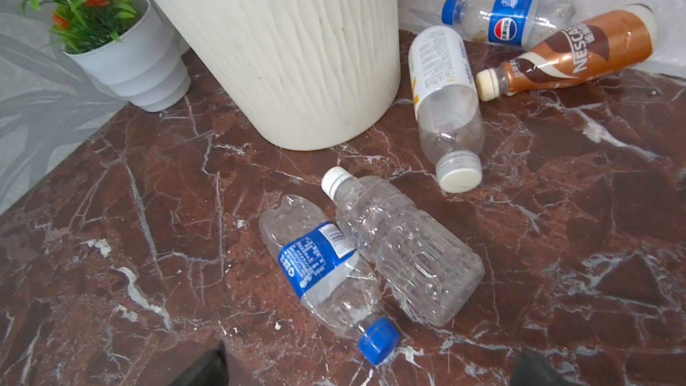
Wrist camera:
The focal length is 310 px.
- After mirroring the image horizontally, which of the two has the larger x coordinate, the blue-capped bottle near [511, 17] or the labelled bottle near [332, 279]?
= the labelled bottle
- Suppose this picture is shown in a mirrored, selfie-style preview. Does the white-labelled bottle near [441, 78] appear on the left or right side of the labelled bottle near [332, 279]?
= left
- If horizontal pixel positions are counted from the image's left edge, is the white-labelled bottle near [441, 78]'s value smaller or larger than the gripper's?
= larger
